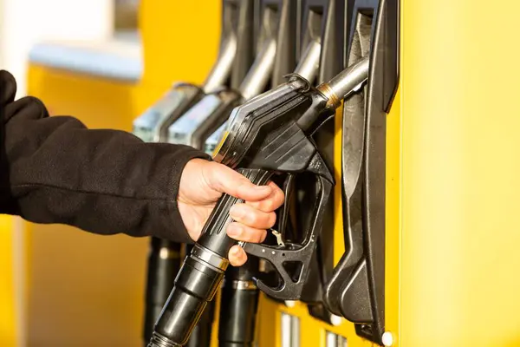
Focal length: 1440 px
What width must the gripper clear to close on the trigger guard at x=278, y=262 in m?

0.08 m

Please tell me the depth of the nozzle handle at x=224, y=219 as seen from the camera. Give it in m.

1.63 m

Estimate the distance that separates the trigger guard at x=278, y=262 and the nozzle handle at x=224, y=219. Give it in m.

0.08 m

